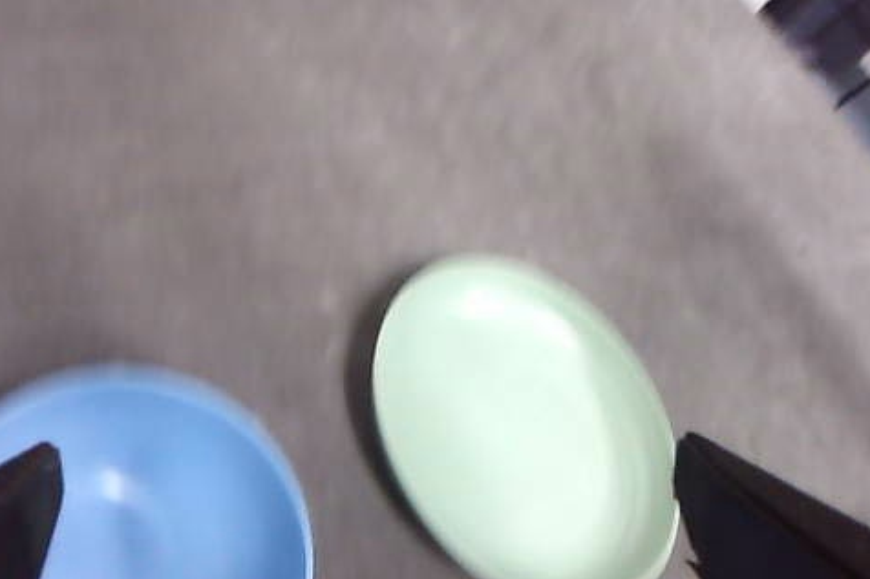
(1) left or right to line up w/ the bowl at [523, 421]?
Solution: Right, that's it.
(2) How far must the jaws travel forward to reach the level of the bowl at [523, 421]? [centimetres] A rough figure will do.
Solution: About 30 cm along the axis.
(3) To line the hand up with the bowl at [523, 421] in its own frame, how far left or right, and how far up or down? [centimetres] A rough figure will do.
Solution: Go 8 cm to the right and 18 cm down.
